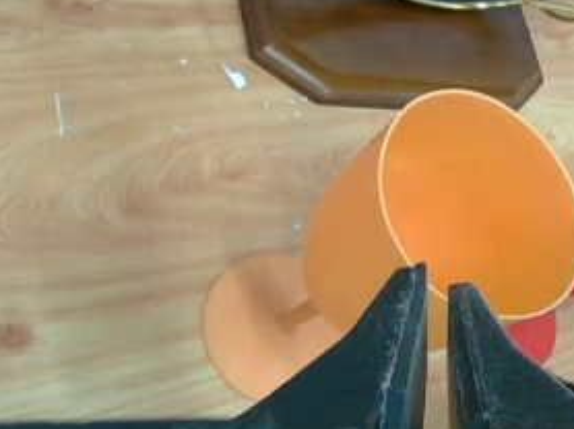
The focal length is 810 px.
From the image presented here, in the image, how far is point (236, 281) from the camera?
395 millimetres

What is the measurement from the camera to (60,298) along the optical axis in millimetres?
360

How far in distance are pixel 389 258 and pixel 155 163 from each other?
0.613 ft

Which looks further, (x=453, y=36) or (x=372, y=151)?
(x=453, y=36)

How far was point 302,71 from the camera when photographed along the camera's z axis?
17.48 inches

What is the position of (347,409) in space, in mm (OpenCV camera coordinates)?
(7, 21, 86)

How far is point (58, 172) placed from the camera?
37.9 cm

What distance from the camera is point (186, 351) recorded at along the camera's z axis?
37.3 cm

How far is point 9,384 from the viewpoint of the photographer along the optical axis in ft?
1.112

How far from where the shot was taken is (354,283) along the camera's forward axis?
0.259 metres

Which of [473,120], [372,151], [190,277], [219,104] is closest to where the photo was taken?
[372,151]

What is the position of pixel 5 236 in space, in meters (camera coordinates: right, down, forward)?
(-0.114, 0.009, 0.359)

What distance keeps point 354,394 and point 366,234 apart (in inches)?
6.28

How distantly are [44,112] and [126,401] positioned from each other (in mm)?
135

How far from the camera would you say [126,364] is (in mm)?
360

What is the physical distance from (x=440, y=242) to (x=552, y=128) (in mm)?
260

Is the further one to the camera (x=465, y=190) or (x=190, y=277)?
(x=190, y=277)
